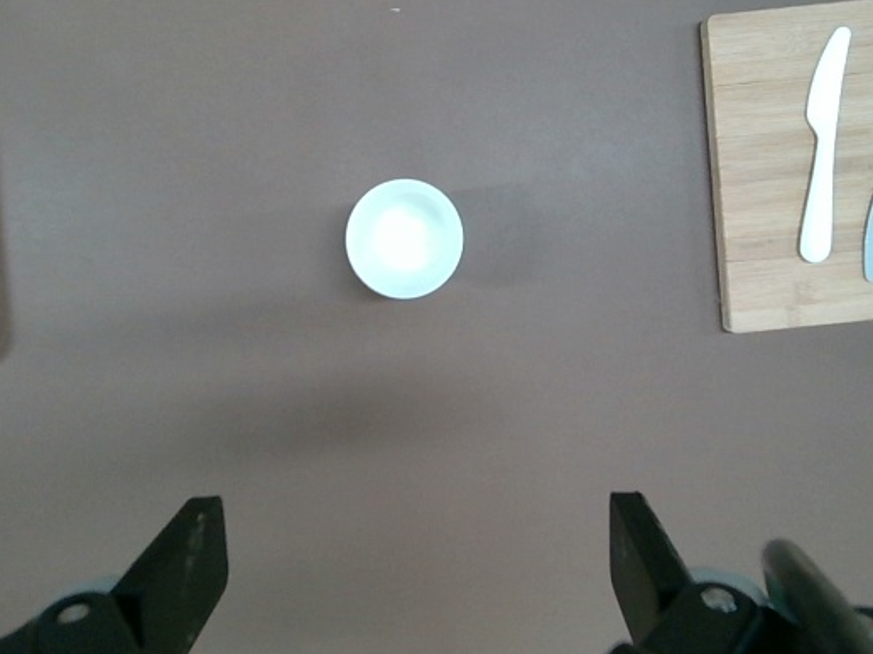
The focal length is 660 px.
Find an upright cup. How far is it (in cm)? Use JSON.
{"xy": [402, 239], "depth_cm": 45.3}
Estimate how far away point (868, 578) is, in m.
0.522
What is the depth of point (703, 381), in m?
0.511
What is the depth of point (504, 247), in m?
0.504
